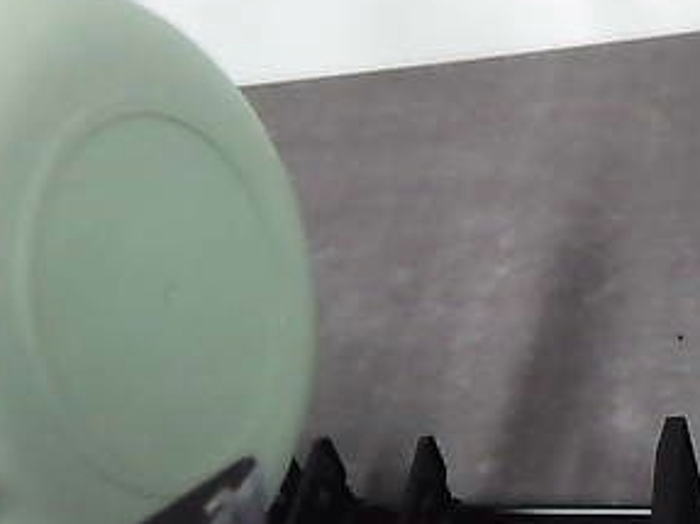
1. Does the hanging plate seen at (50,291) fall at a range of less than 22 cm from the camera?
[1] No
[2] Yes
[1]
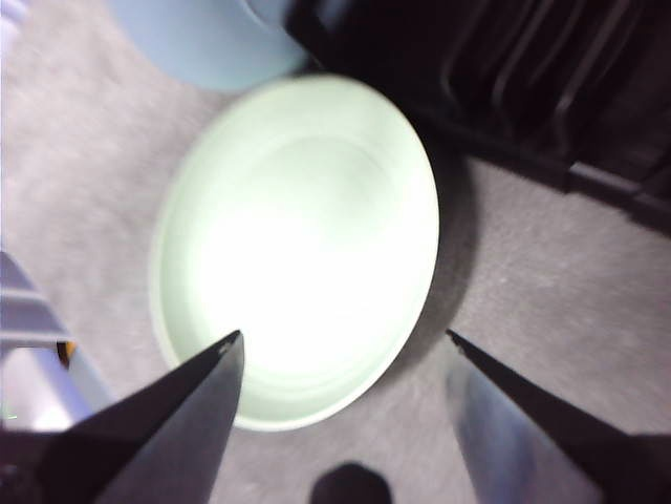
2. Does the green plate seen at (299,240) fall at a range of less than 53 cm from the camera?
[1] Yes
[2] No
[1]
